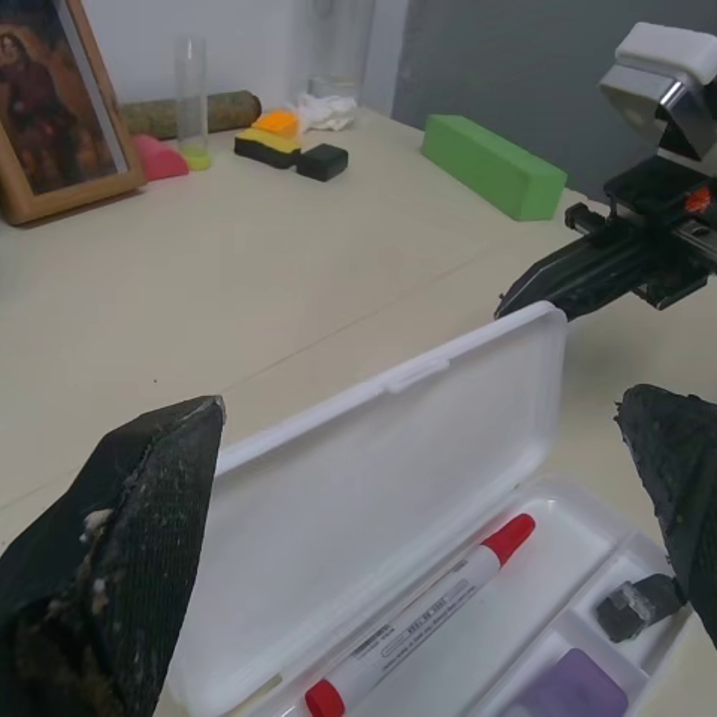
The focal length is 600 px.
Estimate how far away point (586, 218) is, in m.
0.282
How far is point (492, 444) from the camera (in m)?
0.265
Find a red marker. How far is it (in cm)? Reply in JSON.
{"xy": [350, 683], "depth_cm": 21.2}
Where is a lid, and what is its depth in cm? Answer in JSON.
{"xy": [326, 563], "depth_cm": 21.5}
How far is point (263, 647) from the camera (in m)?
0.205
